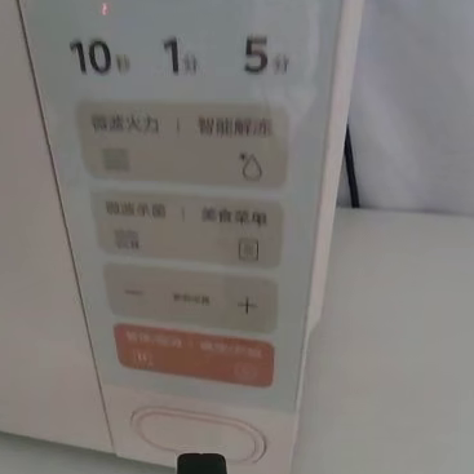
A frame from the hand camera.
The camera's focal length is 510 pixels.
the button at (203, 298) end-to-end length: 5.7 cm
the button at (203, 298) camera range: 16.7 cm
